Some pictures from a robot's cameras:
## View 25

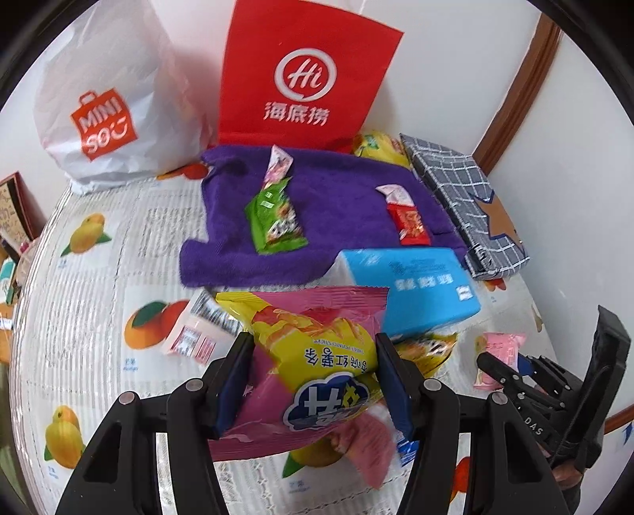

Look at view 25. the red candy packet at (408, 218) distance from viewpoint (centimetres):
32.6
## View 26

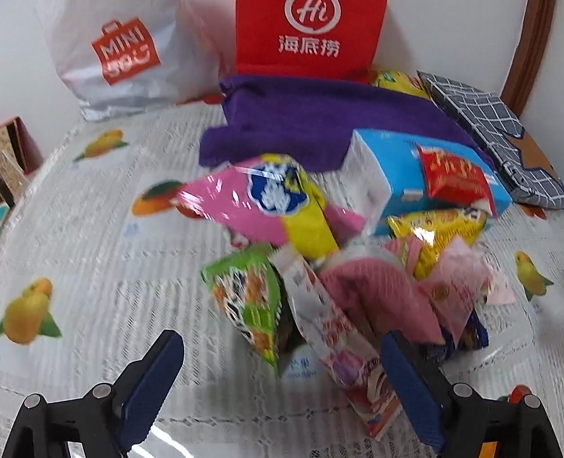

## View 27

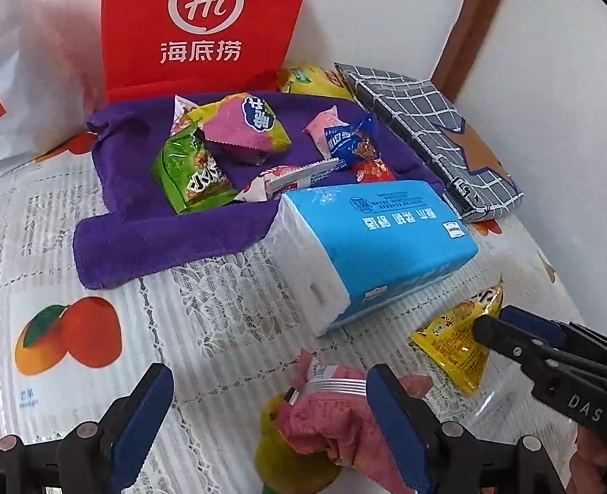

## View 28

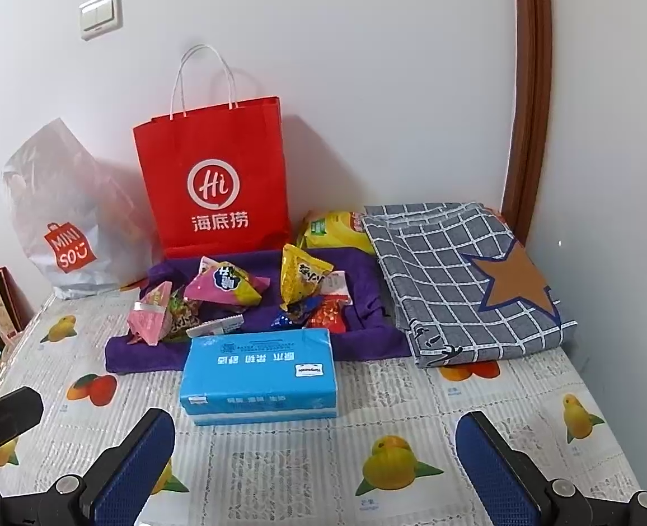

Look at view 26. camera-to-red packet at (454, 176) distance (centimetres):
16.7
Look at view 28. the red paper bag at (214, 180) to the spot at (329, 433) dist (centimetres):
39.8
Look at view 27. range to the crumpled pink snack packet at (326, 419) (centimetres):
12.9
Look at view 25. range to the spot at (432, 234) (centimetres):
34.1
